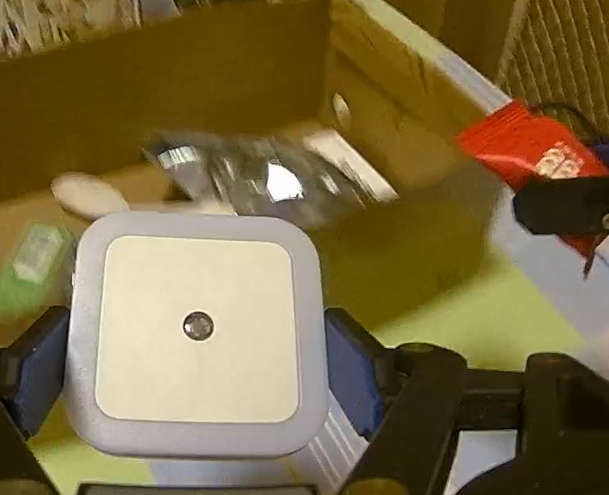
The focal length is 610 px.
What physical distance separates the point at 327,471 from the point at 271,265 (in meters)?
0.201

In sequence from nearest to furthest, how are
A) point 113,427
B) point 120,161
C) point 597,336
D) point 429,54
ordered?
point 113,427 < point 597,336 < point 120,161 < point 429,54

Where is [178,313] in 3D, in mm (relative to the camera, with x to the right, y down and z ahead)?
(-28, 15, 137)

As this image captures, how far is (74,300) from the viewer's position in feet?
0.435

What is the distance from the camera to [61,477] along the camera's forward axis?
0.291 metres

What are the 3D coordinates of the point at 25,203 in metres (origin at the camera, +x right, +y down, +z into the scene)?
(-0.207, -0.030, 0.421)

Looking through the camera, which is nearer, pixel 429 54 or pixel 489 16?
pixel 429 54

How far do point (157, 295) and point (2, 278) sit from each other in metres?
0.220

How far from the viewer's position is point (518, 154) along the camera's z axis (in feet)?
0.636

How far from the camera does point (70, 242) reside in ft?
1.115

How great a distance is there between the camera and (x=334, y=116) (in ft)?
1.646

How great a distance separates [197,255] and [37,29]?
519 mm

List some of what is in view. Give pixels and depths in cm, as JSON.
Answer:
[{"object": "open cardboard box", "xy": [121, 109], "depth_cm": 41.2}, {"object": "white square night light", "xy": [196, 335], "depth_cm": 13.7}, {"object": "packet", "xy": [531, 150], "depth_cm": 19.4}, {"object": "silver pouch", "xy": [260, 175], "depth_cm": 37.4}]

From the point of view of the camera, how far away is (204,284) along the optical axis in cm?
14.2

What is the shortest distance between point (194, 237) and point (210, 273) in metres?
0.010

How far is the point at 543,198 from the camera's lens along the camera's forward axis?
0.175 metres

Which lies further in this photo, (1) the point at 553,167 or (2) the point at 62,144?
(2) the point at 62,144

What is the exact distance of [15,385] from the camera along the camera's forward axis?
97 millimetres
